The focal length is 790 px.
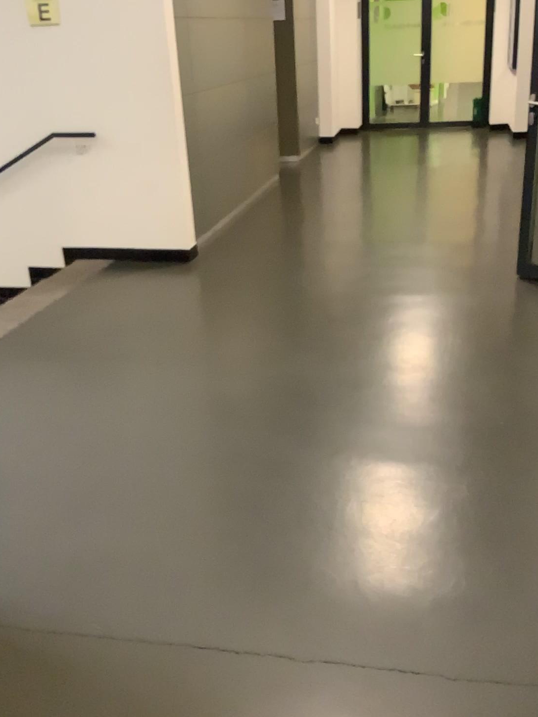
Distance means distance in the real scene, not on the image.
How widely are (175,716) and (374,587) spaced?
66cm

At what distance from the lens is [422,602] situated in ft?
7.10

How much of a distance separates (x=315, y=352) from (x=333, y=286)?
109cm

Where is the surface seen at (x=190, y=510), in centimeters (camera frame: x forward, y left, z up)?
(267, 26, -51)

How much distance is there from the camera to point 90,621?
2185 mm

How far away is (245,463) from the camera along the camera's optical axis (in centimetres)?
295

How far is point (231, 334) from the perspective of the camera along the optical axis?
422cm

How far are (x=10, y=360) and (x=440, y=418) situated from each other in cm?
220

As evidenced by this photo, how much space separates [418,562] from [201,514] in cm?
74

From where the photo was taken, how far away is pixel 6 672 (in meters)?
2.04

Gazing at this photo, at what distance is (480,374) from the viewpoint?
3566 millimetres

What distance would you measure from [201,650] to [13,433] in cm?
157

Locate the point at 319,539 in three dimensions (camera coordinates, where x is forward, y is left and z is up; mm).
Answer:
(2469, -157, -569)

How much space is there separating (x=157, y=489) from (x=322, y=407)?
0.85 meters

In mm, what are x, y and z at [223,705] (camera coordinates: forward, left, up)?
(1886, 107, -823)

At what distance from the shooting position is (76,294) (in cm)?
499

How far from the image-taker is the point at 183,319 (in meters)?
4.47

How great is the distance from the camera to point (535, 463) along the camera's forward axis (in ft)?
9.30
